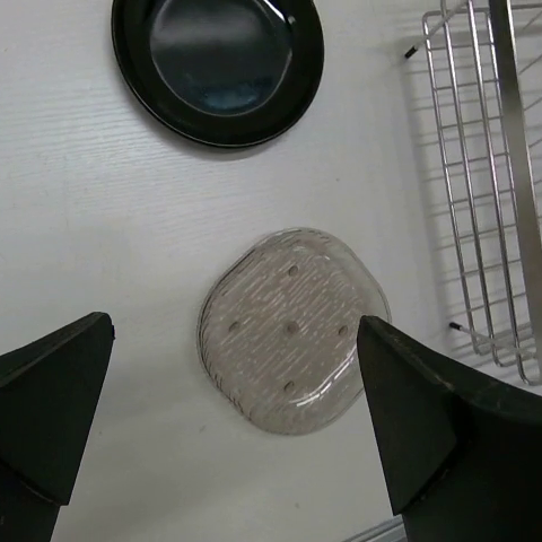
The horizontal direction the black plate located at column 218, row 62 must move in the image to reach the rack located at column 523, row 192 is right.
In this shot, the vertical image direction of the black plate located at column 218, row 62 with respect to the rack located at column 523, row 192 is up.
